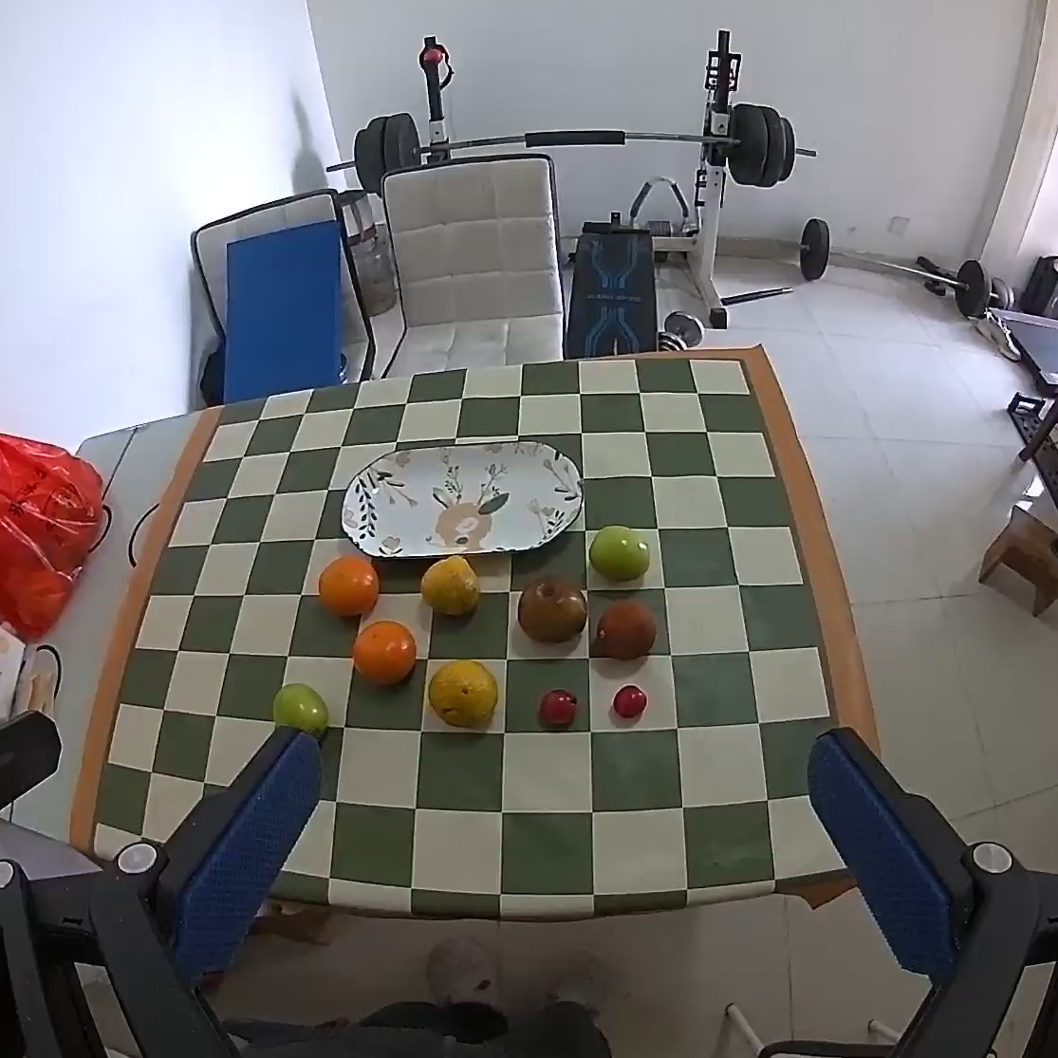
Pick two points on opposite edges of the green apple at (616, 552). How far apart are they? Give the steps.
True span ≈ 5.8 cm
Opposite edges: (589, 552), (649, 552)
Apparent span = 649 - 589 = 60 px
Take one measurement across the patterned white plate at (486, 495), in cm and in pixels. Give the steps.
True span ≈ 27.1 cm
Opposite edges: (343, 508), (582, 491)
Apparent span = √((582 - 343)² + (508 - 491)²) = 240 px
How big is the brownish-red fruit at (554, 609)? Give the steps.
True span ≈ 6.2 cm
Opposite edges: (518, 609), (586, 609)
Apparent span = 586 - 518 = 68 px
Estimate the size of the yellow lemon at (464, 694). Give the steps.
True span ≈ 6.0 cm
Opposite edges: (428, 694), (497, 694)
Apparent span = 497 - 428 = 69 px
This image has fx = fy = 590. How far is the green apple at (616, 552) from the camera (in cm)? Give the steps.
Distance = focal length × true span / apparent span = 590 × 5.8 / 60 = 57.0 cm
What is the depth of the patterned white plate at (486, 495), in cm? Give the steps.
Distance = focal length × true span / apparent span = 590 × 27.1 / 240 = 66.6 cm
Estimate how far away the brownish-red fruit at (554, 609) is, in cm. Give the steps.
Distance = focal length × true span / apparent span = 590 × 6.2 / 68 = 53.8 cm
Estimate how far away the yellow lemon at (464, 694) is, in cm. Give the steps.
Distance = focal length × true span / apparent span = 590 × 6.0 / 69 = 51.3 cm
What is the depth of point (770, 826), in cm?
45.2
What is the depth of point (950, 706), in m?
1.185
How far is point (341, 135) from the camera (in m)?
1.749
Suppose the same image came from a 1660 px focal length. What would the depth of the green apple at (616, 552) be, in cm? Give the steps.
Distance = focal length × true span / apparent span = 1660 × 5.8 / 60 = 160.5 cm
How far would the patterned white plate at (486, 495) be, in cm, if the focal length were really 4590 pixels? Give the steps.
Distance = focal length × true span / apparent span = 4590 × 27.1 / 240 = 518.3 cm
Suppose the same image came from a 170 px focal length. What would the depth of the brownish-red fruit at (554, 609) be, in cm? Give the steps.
Distance = focal length × true span / apparent span = 170 × 6.2 / 68 = 15.5 cm
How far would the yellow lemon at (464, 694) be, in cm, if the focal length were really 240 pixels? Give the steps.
Distance = focal length × true span / apparent span = 240 × 6.0 / 69 = 20.9 cm
